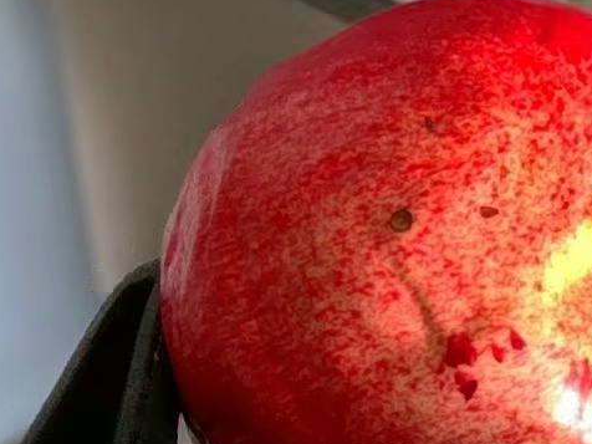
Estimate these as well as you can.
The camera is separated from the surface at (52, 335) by 1.149 m.
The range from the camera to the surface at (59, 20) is 0.935 m.
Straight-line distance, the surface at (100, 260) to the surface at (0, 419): 0.267 m.
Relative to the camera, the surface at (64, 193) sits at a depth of 1.049 m.
